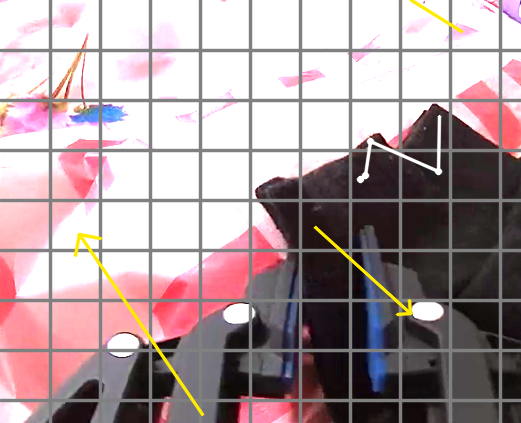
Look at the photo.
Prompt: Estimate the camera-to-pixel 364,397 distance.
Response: 10.0 centimetres

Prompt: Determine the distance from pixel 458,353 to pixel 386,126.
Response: 13.7 centimetres

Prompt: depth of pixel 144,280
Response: 12.0 centimetres

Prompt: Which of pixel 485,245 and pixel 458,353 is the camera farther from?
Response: pixel 485,245

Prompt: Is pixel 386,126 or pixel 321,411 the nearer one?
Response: pixel 321,411

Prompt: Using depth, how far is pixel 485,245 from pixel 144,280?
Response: 12.7 centimetres

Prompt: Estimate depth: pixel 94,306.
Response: 11.9 centimetres

